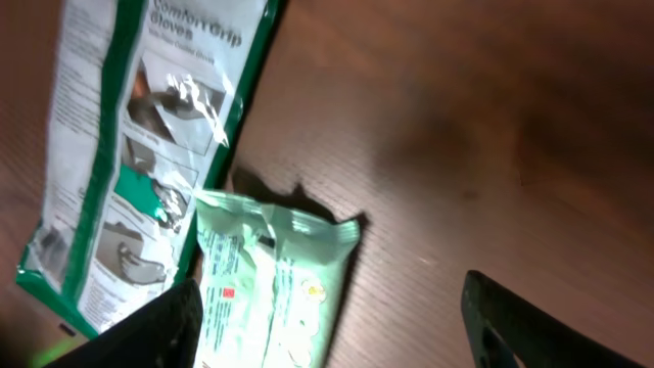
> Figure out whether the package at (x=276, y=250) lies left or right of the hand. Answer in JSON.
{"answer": "left"}
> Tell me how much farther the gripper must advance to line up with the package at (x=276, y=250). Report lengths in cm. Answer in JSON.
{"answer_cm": 5.4}
